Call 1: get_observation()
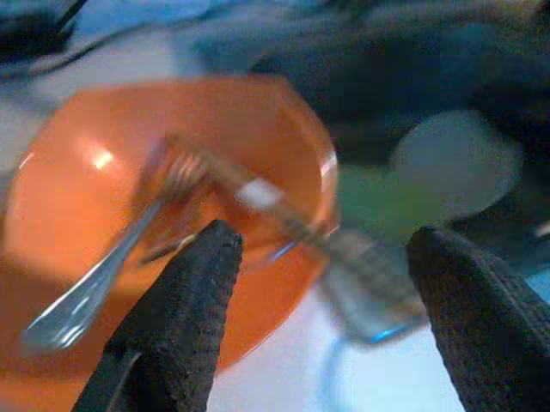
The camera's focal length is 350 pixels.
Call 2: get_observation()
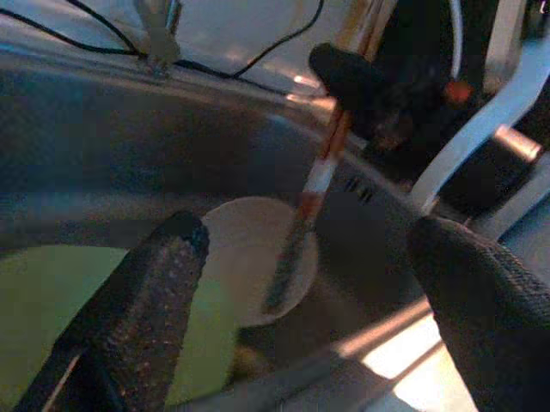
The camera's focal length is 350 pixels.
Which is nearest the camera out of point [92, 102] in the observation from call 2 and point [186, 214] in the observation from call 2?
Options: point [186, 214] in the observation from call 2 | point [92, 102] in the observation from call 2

point [186, 214] in the observation from call 2

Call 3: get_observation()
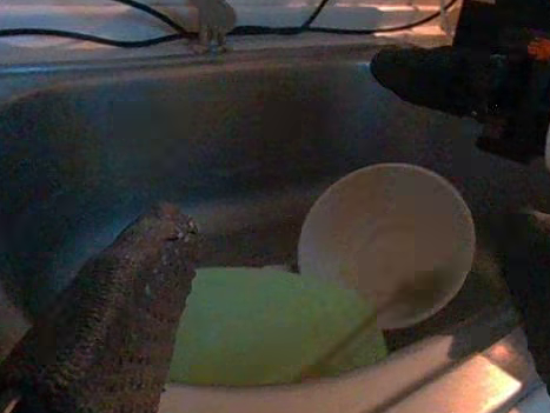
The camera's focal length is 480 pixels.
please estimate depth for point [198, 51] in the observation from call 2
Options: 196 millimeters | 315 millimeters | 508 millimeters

508 millimeters

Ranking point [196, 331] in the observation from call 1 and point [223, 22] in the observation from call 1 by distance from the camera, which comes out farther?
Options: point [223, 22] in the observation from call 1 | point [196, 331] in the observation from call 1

point [223, 22] in the observation from call 1

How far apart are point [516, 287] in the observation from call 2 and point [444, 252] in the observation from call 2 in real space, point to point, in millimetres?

20 millimeters

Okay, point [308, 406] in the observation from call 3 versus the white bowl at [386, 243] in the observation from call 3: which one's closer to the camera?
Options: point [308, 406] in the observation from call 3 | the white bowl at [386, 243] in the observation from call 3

point [308, 406] in the observation from call 3

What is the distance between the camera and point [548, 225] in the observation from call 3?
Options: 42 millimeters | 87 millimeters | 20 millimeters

87 millimeters

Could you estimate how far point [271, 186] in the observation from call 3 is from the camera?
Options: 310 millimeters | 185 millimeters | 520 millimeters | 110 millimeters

520 millimeters

